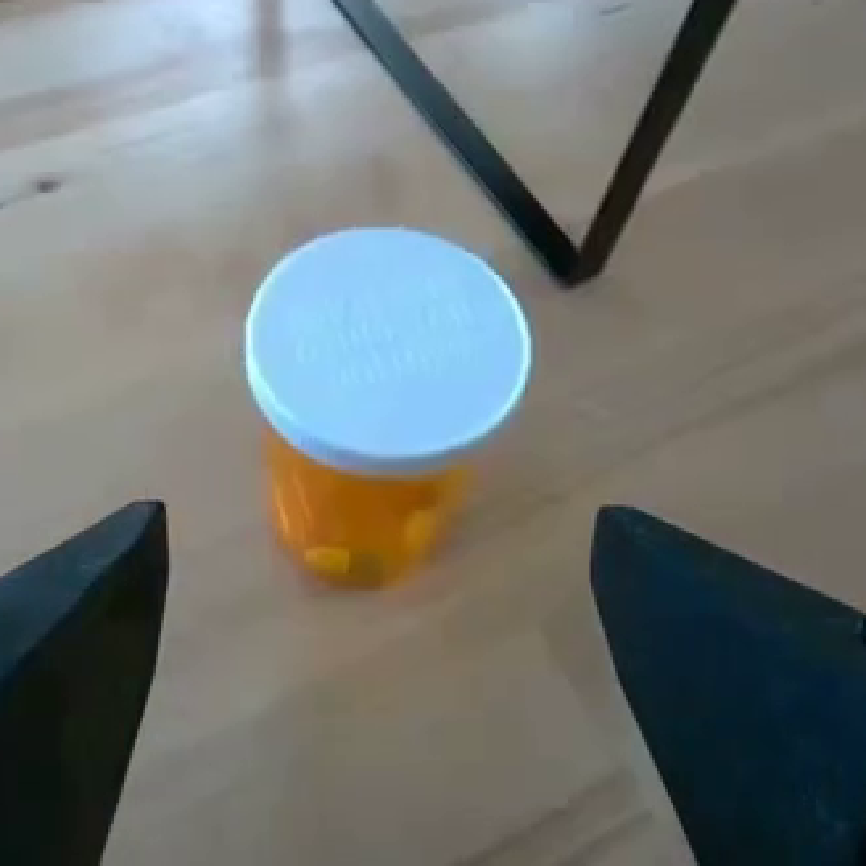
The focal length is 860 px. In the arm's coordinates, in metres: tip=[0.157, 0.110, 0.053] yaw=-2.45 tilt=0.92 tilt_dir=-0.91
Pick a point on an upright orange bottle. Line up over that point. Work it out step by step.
Upright orange bottle: pixel (384, 444)
Spot straight below the gripper: (357, 685)
Offset right in the picture: about -0.001 m
Offset up in the picture: about 0.019 m
Picture right, in the arm's axes = (cos(yaw), sin(yaw)) = (cos(-2.45), sin(-2.45)) = (-0.770, -0.638)
Picture up, in the arm's axes = (-sin(yaw), cos(yaw)) = (0.638, -0.770)
Move = offset right * picture right + offset up * picture up = -0.001 * (-0.770, -0.638) + 0.019 * (0.638, -0.770) = (0.013, -0.014) m
New position = tip + move = (0.157, 0.110) + (0.013, -0.014) = (0.170, 0.096) m
Distance to move = sqrt(0.013^2 + (-0.014)^2) = 0.019 m
Lined up already (within 0.02 m)? 0.019 < 0.02, so yes
